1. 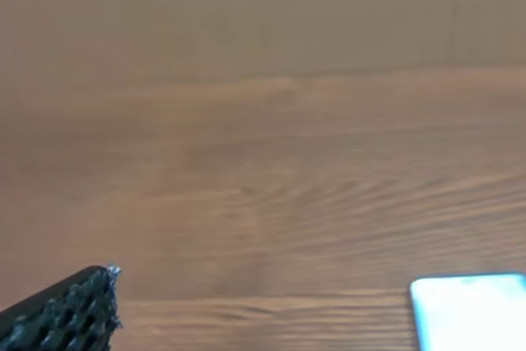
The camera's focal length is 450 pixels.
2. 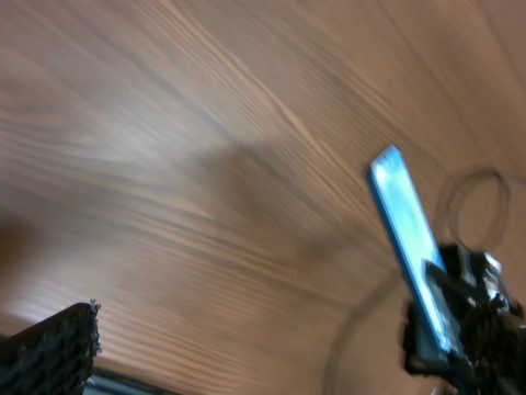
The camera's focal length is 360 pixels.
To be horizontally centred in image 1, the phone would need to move left.
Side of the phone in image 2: right.
